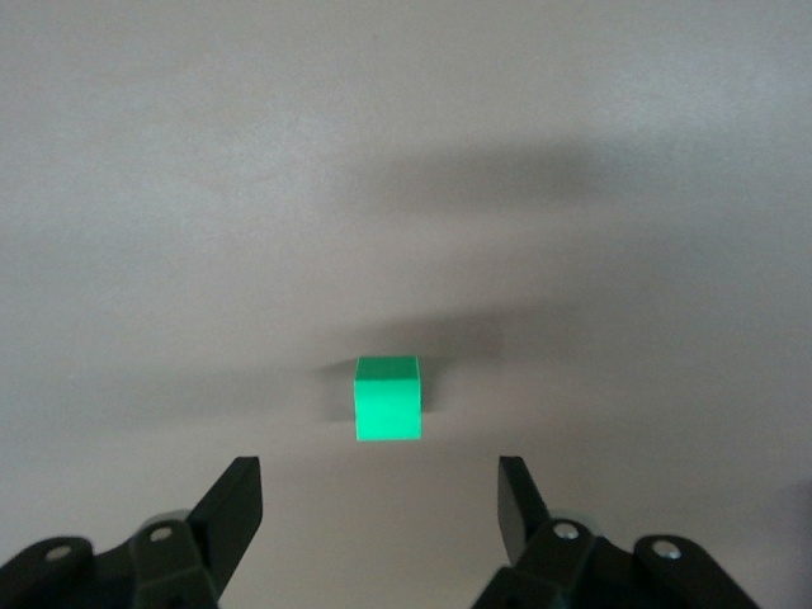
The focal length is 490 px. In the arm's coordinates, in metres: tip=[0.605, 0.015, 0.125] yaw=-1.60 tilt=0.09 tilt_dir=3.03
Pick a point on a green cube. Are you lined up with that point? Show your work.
Green cube: at (387, 397)
Where the gripper would land: (390, 399)
Offset right in the image ≈ -0.001 m
Offset up in the image ≈ 0.002 m
Image right, in the arm's axes = (cos(yaw), sin(yaw)) = (cos(-1.60), sin(-1.60)) = (-0.029, -1.000)
Image up, in the arm's axes = (-sin(yaw), cos(yaw)) = (1.000, -0.029)
Move = offset right · image right + offset up · image up = -0.001 · (-0.029, -1.000) + 0.002 · (1.000, -0.029) = (0.002, 0.001) m
New position = tip + move = (0.605, 0.015) + (0.002, 0.001) = (0.607, 0.016) m
Length of the move = √(0.002² + 0.001²) = 0.002 m
Lined up (within 0.02 m)? 0.002 < 0.02, so yes
